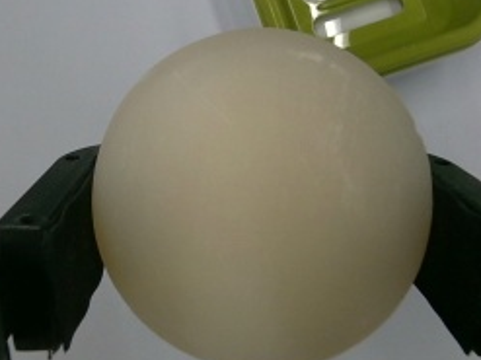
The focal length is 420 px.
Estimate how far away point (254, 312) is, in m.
0.071
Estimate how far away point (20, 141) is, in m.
0.197
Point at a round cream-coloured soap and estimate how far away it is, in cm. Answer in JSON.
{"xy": [263, 183], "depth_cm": 6.8}
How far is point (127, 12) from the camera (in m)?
0.202
